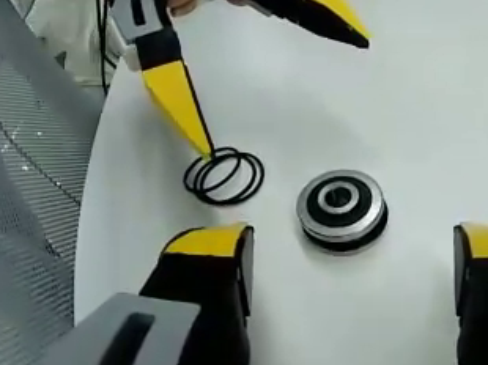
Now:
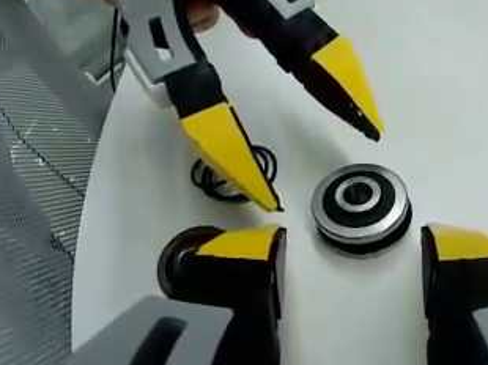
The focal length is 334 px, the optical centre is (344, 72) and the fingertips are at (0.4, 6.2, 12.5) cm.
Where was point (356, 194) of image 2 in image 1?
[337, 197]
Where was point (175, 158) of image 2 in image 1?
[169, 162]
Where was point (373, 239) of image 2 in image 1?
[351, 237]
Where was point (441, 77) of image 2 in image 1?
[420, 85]
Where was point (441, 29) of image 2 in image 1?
[421, 38]
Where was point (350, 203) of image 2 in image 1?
[331, 206]
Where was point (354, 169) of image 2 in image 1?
[336, 174]
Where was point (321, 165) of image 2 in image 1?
[306, 170]
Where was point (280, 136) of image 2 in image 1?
[268, 141]
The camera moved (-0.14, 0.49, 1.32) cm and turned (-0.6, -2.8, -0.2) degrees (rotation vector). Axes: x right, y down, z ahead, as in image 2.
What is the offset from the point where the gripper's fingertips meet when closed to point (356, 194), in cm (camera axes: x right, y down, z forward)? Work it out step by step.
Same point in image 1: (337, 197)
Lens distortion: small
With the camera's turn undone = (337, 197) rotated by (0.6, 2.8, 0.2) degrees = (353, 193)
Parallax in x = 353 - 356 = -3 px, too small to triangulate
Depth ≈ 14.0 cm
Right of the camera ≈ 0.5 cm
Down from the camera ≈ 5.4 cm
Offset = (right, down, depth) - fingertips = (0.5, 5.4, 14.0) - (0.4, 6.2, 12.5) = (0.1, -0.8, 1.5) cm
Between the fingers? maybe
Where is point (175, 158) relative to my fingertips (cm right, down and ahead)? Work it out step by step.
Same point in image 1: (169, 162)
Lens distortion: too large to triangulate
Depth ≈ 20.6 cm
Right of the camera ≈ -11.8 cm
Down from the camera ≈ 6.0 cm
Offset = (right, down, depth) - fingertips = (-11.8, 6.0, 20.6) - (0.4, 6.2, 12.5) = (-12.2, -0.2, 8.1) cm
Between the fingers? no
